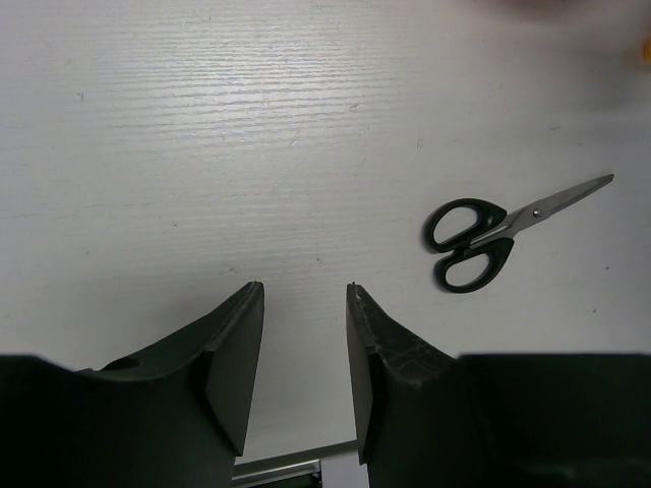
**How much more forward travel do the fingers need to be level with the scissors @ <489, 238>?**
98 millimetres more.

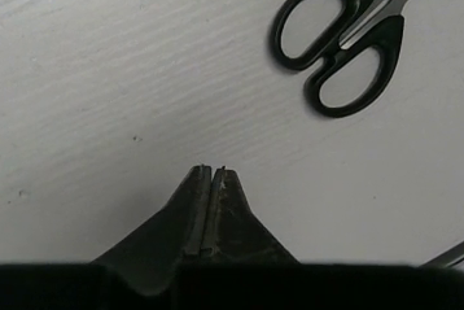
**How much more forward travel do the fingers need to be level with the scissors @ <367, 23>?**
108 millimetres more.

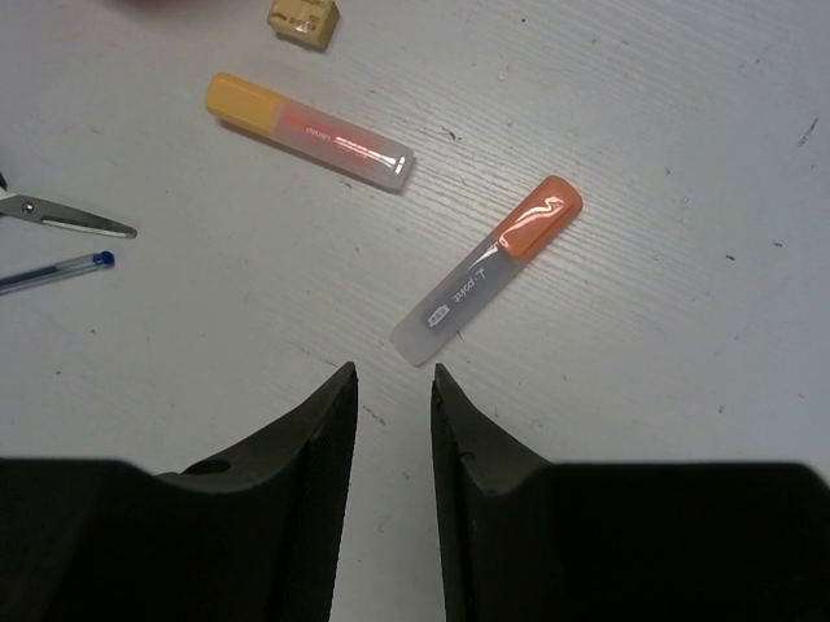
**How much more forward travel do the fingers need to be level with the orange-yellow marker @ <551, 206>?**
113 millimetres more.

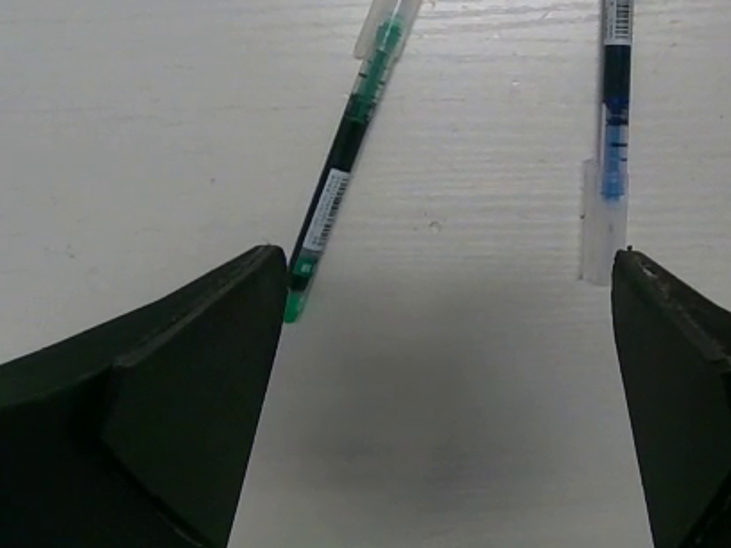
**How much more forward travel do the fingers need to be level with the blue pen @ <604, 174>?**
82 millimetres more.

